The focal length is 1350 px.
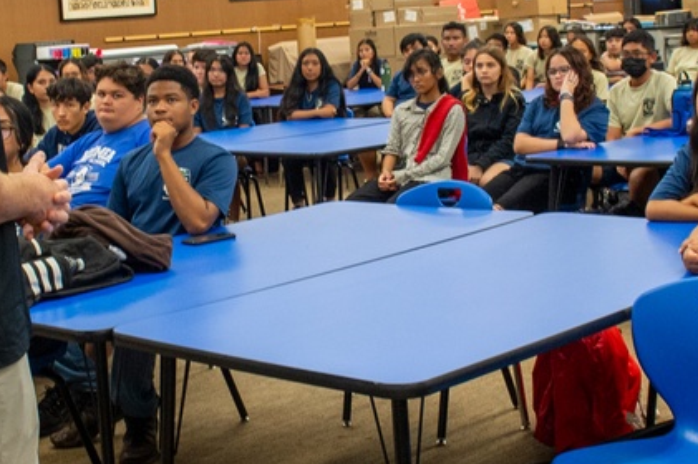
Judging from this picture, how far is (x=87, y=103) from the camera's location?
5633mm

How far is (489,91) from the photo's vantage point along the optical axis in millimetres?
7255

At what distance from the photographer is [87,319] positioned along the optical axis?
3.17 meters

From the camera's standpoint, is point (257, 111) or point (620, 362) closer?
point (620, 362)

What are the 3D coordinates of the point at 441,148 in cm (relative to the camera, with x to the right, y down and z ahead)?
(45, -40, 650)

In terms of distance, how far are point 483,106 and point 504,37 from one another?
3.96 m

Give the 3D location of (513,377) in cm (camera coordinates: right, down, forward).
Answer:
(56, 50, 461)

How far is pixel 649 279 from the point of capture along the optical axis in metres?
3.24

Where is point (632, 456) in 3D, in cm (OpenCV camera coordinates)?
(59, 47, 277)

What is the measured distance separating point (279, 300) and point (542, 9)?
13403mm

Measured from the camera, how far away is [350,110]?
1040 cm

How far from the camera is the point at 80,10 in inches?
544

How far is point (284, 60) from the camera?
13652 millimetres

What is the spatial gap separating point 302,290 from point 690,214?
1305mm

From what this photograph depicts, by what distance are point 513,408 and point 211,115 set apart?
5.39m

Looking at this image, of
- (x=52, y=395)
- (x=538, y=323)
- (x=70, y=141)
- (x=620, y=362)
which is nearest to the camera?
(x=538, y=323)

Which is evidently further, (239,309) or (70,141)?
(70,141)

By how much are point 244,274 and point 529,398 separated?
54.1 inches

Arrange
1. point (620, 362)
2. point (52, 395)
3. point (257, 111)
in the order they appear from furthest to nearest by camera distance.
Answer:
point (257, 111), point (52, 395), point (620, 362)

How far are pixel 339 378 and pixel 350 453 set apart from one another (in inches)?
70.4

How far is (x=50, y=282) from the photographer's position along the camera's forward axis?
3391 millimetres

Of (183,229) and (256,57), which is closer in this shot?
(183,229)

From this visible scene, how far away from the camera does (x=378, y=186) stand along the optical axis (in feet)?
21.9
